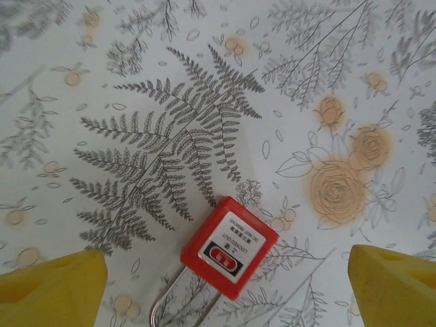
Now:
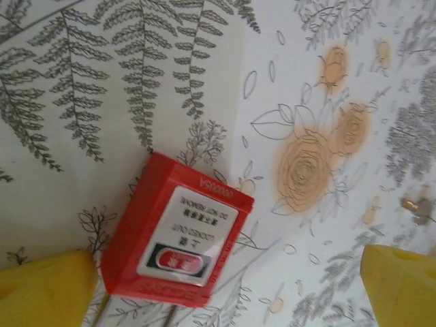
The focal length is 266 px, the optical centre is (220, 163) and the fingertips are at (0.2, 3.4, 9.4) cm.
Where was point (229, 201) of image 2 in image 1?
[260, 230]
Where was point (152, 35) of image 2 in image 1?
[200, 148]
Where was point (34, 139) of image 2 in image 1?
[160, 217]
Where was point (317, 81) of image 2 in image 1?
[318, 126]
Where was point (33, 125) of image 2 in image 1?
[158, 210]
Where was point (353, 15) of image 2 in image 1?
[331, 72]
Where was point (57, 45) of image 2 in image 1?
[160, 171]
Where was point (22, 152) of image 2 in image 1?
[156, 224]
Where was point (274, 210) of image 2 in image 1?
[320, 226]
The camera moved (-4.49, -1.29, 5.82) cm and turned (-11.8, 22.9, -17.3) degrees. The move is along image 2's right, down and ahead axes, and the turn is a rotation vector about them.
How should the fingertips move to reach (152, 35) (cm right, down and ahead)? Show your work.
Match in image 1: (200, 148)
Lens distortion: small
Corrected for the turn = (200, 148) rotated by (11.8, -22.9, 17.3) degrees = (97, 62)
Shift in x = 97 - 152 = -55 px
Pixels from centre = 97 - 220 = -123 px
Depth = (focal length * move right - pixels from centre * move ahead) / shift = (266 * (-4.49) - (-123) * 5.82) / (-55) = (-1194.34 - (-715.86)) / (-55) = -478.48 / (-55) = 8.7 cm
Right of the camera = (x - centre x) * depth / focal length = (152 - 220) * 8.7 / 266 = -2.2 cm
Down from the camera = (y - centre y) * depth / focal length = (35 - 163) * 8.7 / 266 = -4.2 cm
Offset = (right, down, depth) - fingertips = (-2.2, -4.2, 8.7) - (0.2, 3.4, 9.4) = (-2.4, -7.6, -0.7) cm
Is that point where the fingertips would close? no
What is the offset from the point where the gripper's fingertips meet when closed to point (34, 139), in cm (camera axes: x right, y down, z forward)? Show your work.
Match in image 1: (160, 217)
Lens distortion: small, but the shift is too small to rely on once the turn is undone
Depth: about 7.9 cm
Right of the camera = (x - centre x) * depth / focal length = (34 - 220) * 7.9 / 266 = -5.5 cm
Down from the camera = (y - centre y) * depth / focal length = (139 - 163) * 7.9 / 266 = -0.7 cm
Offset = (right, down, depth) - fingertips = (-5.5, -0.7, 7.9) - (0.2, 3.4, 9.4) = (-5.7, -4.1, -1.5) cm
Is that point where the fingertips would close? no
